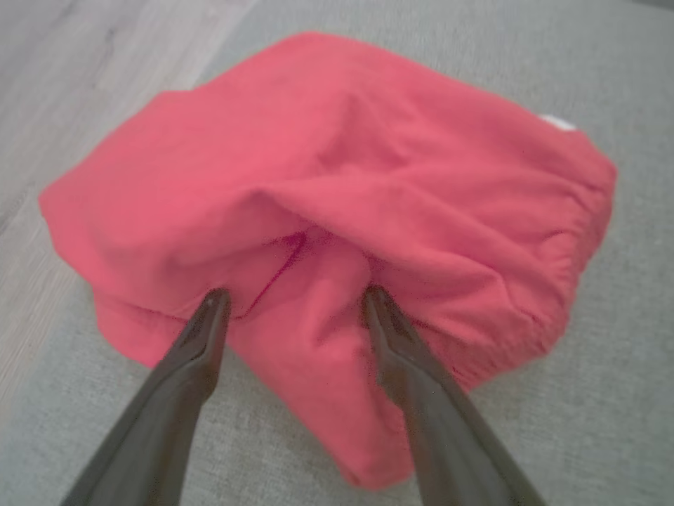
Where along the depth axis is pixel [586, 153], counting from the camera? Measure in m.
0.115 meters

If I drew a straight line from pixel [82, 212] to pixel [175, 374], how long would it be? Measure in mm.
85 millimeters

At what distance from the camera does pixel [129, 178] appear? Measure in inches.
4.5 inches

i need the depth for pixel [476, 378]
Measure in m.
0.104 meters

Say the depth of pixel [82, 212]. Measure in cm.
11.6 centimeters

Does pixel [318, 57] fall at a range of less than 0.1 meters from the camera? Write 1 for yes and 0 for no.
0

